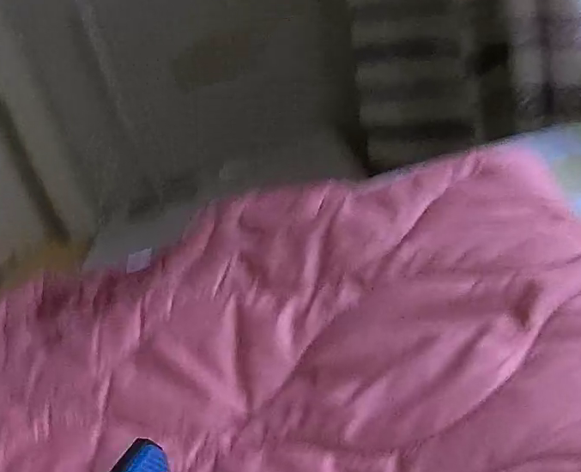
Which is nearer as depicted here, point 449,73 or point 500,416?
point 500,416

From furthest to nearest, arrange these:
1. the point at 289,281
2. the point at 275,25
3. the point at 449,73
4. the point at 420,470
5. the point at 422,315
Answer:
the point at 275,25
the point at 449,73
the point at 289,281
the point at 422,315
the point at 420,470

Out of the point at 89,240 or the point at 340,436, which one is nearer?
the point at 340,436

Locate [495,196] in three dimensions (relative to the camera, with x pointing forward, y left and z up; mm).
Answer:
(234, -94, 20)

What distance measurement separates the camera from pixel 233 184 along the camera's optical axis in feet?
3.28

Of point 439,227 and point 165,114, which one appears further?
point 165,114

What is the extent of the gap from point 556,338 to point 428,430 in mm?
53

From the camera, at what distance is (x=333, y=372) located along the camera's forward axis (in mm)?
182

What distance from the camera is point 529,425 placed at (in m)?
0.13

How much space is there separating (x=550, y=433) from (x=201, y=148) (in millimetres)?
1071

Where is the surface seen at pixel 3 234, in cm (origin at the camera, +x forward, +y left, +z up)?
(114.0, 69.2, 2.1)

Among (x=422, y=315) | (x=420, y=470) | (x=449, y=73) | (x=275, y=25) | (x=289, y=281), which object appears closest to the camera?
(x=420, y=470)

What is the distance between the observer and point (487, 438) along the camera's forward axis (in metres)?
0.14

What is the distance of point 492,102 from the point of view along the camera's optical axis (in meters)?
0.63

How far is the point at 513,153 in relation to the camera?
0.884ft

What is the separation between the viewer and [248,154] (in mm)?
1133

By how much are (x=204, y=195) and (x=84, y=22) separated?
460mm

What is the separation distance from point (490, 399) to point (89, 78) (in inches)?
42.97

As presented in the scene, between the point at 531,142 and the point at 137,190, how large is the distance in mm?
923

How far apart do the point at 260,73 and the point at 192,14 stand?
194mm

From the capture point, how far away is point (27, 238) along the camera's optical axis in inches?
45.37

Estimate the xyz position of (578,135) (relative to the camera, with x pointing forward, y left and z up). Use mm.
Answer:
(383, -230, 88)

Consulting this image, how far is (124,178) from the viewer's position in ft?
3.73
